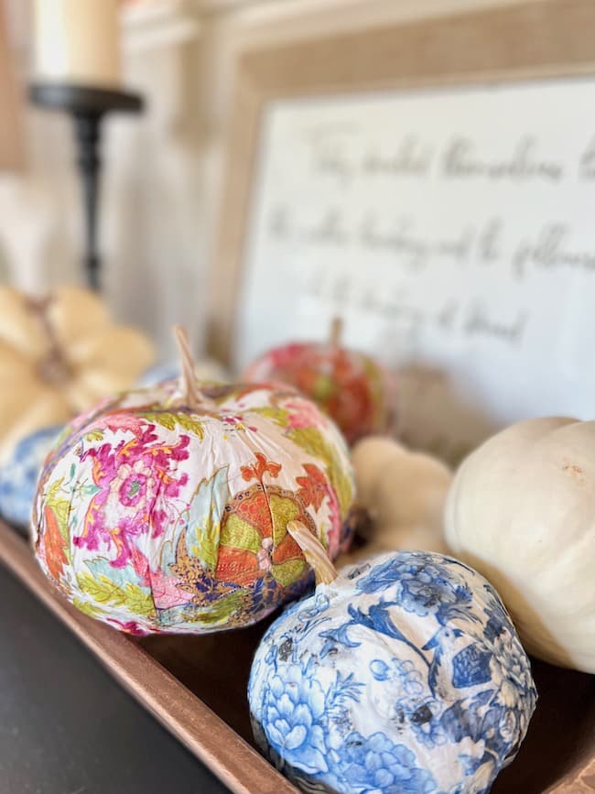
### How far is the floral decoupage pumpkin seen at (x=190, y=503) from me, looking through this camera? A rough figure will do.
Around 37cm

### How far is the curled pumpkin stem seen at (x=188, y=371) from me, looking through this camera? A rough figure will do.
Around 41cm

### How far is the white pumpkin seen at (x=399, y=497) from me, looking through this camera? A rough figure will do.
Around 47cm

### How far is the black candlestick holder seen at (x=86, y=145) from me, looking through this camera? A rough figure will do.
Around 71cm

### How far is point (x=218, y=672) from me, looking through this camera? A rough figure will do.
Around 41cm

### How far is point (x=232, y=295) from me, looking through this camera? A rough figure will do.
Around 72cm

